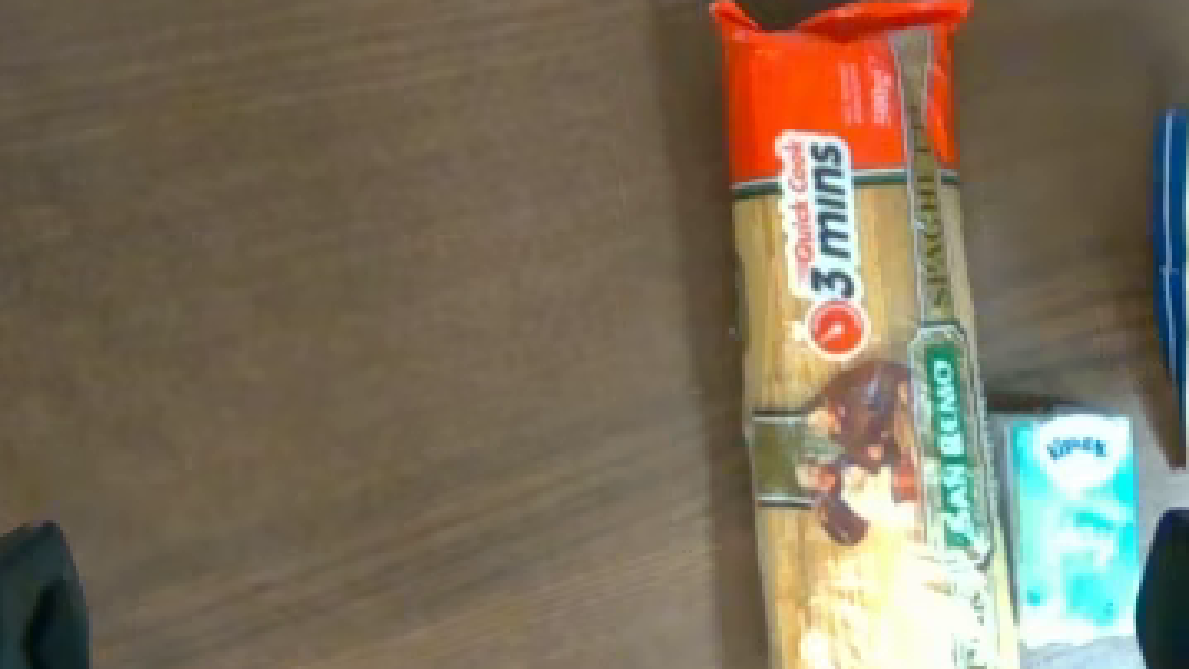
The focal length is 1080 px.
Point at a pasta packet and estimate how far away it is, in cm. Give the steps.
Position in the image: (869, 438)
Endpoints: (748, 405), (978, 384)
Apparent size = √((978 − 748)² + (405 − 384)²) = 231 px
True size ≈ 7.8 cm
Distance from the camera = focal length × true size / apparent size = 1080 × 7.8 / 231 = 36.5 cm
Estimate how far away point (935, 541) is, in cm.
35.0
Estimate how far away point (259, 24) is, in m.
0.372
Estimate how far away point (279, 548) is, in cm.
34.7
